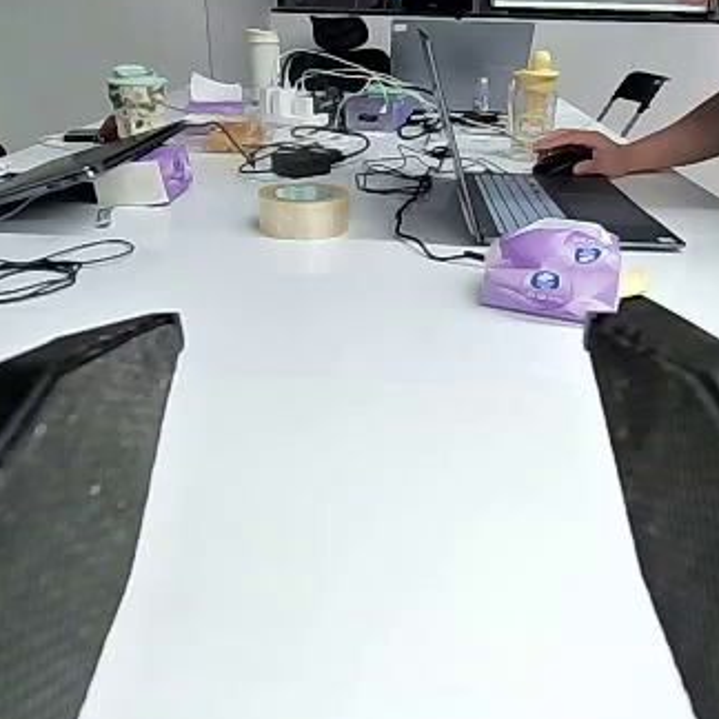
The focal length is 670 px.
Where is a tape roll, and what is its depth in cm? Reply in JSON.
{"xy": [302, 209], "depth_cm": 75.7}
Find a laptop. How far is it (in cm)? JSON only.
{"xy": [520, 178], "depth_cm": 99.9}
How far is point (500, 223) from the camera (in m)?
0.801
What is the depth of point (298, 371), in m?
0.498
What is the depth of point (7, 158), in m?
1.060
